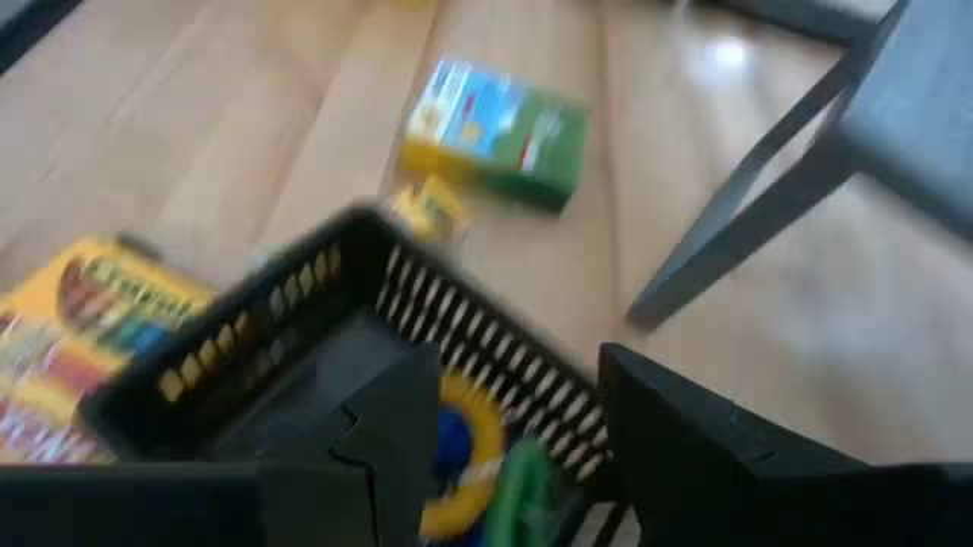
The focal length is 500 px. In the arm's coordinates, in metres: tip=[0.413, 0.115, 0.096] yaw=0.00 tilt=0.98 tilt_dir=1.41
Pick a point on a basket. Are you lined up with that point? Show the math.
Basket: at (356, 268)
Where the gripper would land if it went straight down: (471, 443)
Gap right in the image ≈ -0.046 m
Gap up in the image ≈ 0.070 m
Image right, in the arm's axes = (cos(yaw), sin(yaw)) = (cos(0.00), sin(0.00)) = (1.000, 0.000)
Image up, in the arm's axes = (-sin(yaw), cos(yaw)) = (0.000, 1.000)
Move = gap right * image right + gap up * image up = -0.046 * (1.000, 0.000) + 0.070 * (0.000, 1.000) = (-0.046, 0.070) m
Target = tip + move = (0.413, 0.115) + (-0.046, 0.070) = (0.367, 0.185) m
Length of the move = sqrt((-0.046)^2 + 0.070^2) = 0.084 m
Lined up (within 0.02 m)? 0.084 >= 0.02, so no
